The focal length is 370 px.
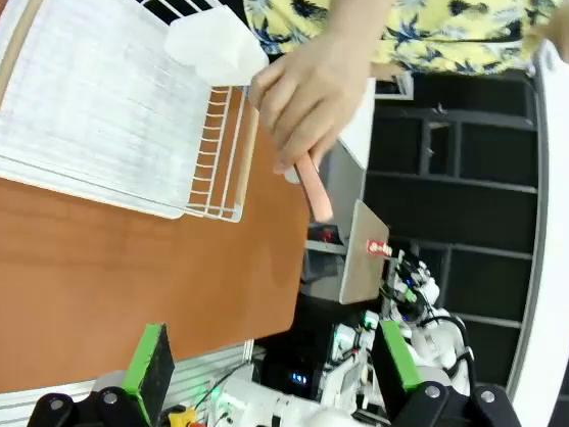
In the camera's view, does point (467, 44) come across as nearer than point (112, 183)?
No

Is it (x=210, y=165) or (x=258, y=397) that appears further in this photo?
(x=258, y=397)

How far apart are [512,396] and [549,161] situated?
118.48 inches

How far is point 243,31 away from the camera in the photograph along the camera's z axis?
52.6cm

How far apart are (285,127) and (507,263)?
4.785m

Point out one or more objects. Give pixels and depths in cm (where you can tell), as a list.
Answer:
- table (65, 285): 44.1 cm
- pink-handled utensil (317, 187)
- white wire dish rack (96, 111)

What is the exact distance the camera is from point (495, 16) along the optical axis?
556 mm

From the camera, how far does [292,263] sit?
1.141m

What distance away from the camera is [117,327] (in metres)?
0.531

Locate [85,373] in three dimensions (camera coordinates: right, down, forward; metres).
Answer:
(-0.302, 0.242, 0.471)

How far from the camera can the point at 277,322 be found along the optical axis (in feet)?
3.567

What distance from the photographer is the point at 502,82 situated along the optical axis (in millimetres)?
4480

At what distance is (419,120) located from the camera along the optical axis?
497.3 centimetres

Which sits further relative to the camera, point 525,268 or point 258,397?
point 525,268

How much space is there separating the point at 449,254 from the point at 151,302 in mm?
4578

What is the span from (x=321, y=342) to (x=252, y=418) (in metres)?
1.056

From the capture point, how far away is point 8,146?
0.348 m

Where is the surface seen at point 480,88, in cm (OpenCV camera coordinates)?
(282.4, -181.1, 461.5)
